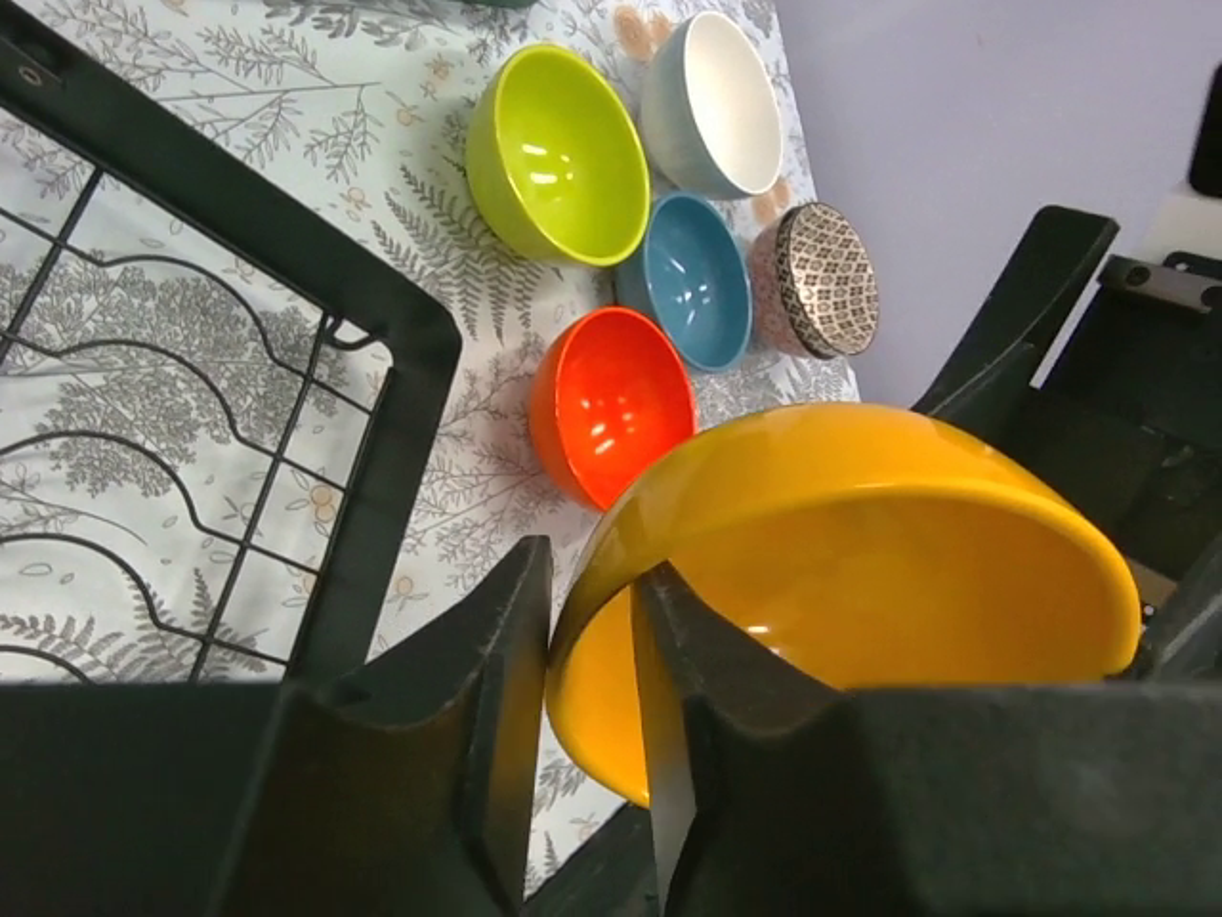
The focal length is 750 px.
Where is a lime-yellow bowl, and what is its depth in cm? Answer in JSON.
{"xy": [558, 172], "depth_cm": 41.8}
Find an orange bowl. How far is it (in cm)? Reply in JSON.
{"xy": [613, 402], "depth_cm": 42.7}
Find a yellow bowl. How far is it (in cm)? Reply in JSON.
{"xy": [863, 535], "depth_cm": 18.2}
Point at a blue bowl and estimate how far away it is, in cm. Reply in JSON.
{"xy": [684, 277], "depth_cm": 51.7}
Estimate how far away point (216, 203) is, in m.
0.259
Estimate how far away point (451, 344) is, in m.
0.300
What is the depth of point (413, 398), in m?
0.308
